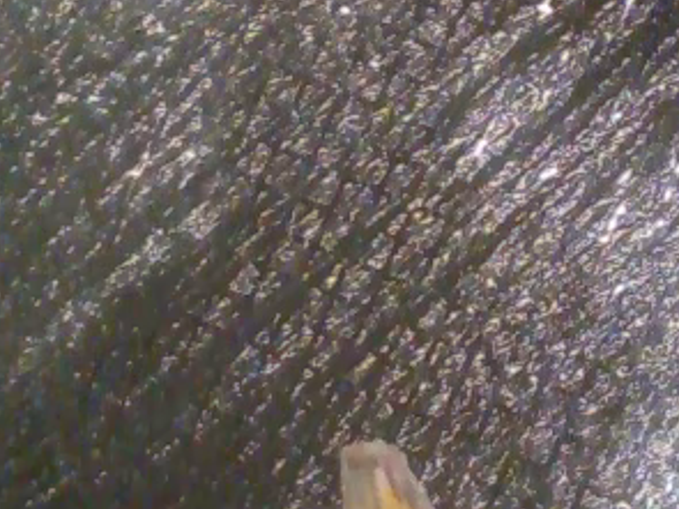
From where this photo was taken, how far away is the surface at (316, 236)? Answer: 12.9 in.
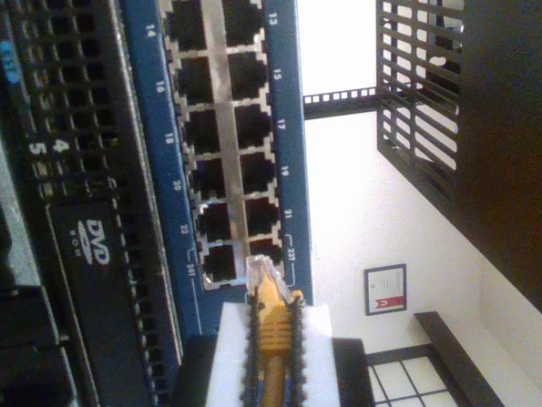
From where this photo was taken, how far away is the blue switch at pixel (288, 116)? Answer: 6.0 in.
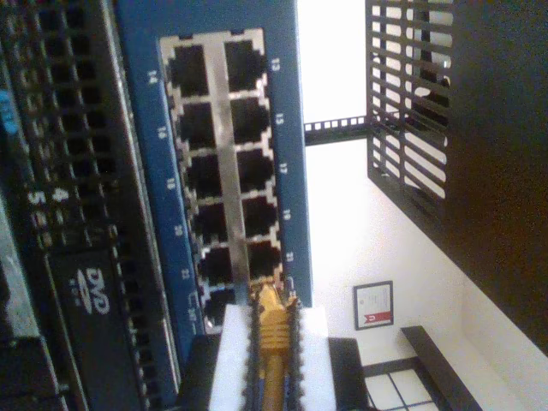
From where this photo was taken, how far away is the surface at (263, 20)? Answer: 5.0 in.
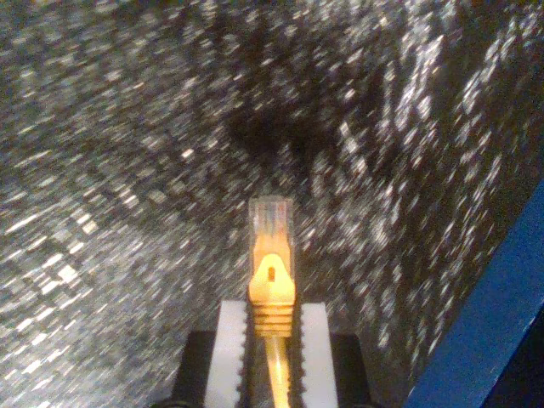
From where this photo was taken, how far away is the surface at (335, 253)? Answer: 8.2 in.
